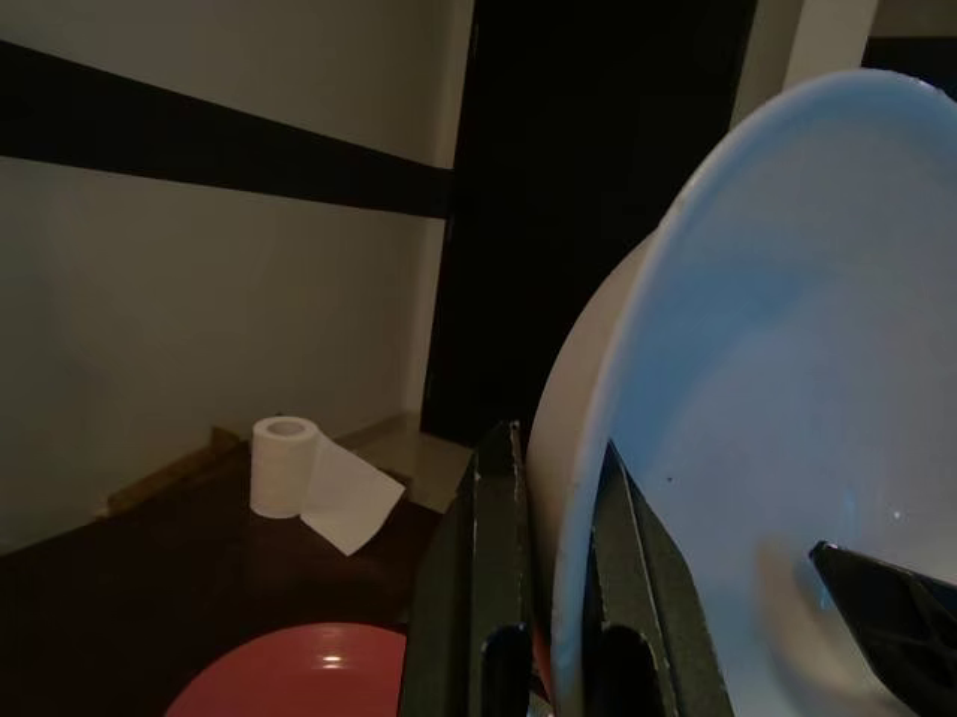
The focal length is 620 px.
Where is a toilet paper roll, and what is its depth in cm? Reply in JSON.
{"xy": [287, 441], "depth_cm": 66.1}
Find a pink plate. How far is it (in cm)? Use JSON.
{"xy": [326, 668], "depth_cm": 46.4}
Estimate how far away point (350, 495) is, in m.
0.66
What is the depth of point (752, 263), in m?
0.12
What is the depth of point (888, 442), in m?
0.15
